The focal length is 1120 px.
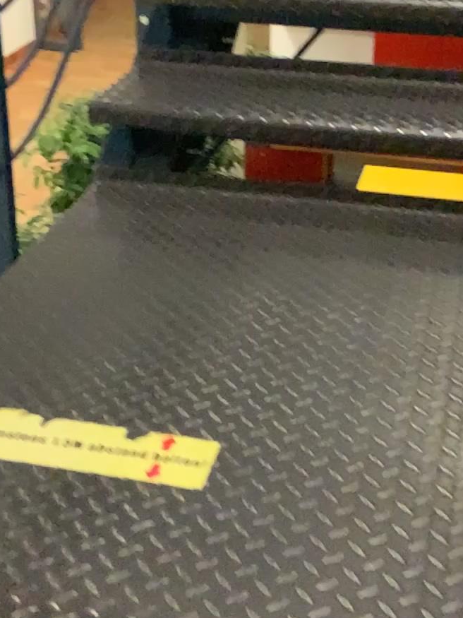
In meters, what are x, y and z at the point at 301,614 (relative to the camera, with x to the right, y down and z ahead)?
(0.07, 0.32, 1.20)

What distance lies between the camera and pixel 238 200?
2171 mm

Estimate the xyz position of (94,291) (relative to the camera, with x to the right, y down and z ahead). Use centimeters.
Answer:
(-22, -3, 186)

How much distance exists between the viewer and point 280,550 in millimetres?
1288

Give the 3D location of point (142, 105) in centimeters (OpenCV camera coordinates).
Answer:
(-18, -41, 226)

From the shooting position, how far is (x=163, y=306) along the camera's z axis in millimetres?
1808

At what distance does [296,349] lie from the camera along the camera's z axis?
1690 millimetres

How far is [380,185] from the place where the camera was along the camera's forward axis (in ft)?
6.96

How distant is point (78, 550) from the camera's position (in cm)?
129

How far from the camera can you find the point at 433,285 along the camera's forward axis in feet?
6.14

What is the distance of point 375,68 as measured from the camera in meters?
2.33

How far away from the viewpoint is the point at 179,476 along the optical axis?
1.40m
